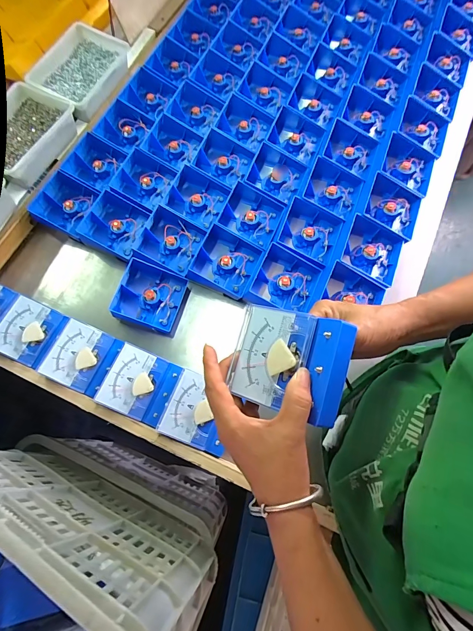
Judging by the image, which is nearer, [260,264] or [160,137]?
[260,264]

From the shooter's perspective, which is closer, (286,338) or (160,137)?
(286,338)

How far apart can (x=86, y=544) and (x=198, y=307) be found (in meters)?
0.344

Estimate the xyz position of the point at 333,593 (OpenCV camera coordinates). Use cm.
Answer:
(6.9, 19.6, 22.9)

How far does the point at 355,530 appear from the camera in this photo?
12.40 inches

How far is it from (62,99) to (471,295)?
0.677m

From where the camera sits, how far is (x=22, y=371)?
0.470 meters

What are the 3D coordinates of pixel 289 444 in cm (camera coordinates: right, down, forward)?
(4.1, 9.9, 24.8)

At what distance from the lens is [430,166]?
0.567 meters

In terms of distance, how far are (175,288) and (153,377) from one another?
146mm

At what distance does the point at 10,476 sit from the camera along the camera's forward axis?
445 millimetres

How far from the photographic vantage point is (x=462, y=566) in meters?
0.145

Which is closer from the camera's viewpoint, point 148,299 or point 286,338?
point 286,338

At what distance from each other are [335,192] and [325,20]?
0.451 metres

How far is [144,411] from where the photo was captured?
0.448 m

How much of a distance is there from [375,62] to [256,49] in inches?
9.46

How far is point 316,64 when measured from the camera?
0.661 metres

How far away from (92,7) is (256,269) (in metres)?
0.764

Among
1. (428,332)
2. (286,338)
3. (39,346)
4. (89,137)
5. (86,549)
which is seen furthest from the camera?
(89,137)

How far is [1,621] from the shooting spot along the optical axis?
14.02 inches

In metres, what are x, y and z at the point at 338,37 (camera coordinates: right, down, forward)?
(0.213, -0.584, 0.678)

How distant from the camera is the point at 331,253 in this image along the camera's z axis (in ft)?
1.722

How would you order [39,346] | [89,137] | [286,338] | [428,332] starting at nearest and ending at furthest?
[286,338], [428,332], [39,346], [89,137]
